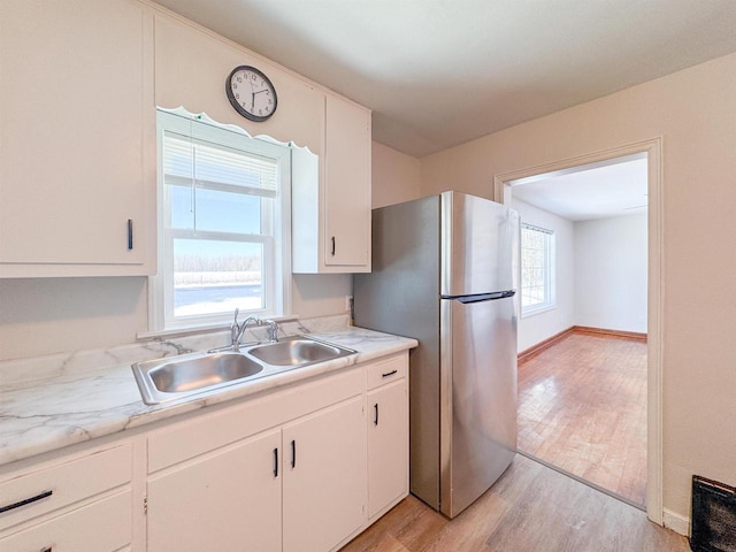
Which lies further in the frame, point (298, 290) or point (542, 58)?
point (298, 290)

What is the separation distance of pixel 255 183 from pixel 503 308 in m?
1.78

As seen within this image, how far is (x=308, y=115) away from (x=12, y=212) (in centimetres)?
130

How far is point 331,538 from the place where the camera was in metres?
1.37

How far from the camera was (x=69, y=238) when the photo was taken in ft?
3.40

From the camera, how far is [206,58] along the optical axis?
1321mm

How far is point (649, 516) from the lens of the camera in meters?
1.61

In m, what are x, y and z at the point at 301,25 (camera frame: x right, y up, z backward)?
(-0.30, 1.12, -1.31)

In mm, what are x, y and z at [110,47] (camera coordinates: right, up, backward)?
(-961, 854, -1100)

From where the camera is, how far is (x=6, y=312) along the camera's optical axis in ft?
3.71

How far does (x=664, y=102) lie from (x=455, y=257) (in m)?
1.43

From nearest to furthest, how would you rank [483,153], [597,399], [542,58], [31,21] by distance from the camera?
[31,21] → [542,58] → [483,153] → [597,399]

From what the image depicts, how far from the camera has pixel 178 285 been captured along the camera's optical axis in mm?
1601

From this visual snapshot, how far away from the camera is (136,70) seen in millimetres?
1150

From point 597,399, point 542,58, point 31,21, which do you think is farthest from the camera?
point 597,399

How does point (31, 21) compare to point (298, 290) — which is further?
point (298, 290)

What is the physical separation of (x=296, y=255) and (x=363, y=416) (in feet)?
3.50

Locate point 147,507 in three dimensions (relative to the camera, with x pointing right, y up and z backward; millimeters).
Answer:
(-683, -718, -912)

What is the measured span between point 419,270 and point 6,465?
5.37 ft

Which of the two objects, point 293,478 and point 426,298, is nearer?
point 293,478

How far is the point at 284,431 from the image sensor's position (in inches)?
47.6

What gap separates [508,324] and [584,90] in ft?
4.88

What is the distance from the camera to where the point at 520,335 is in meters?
4.31
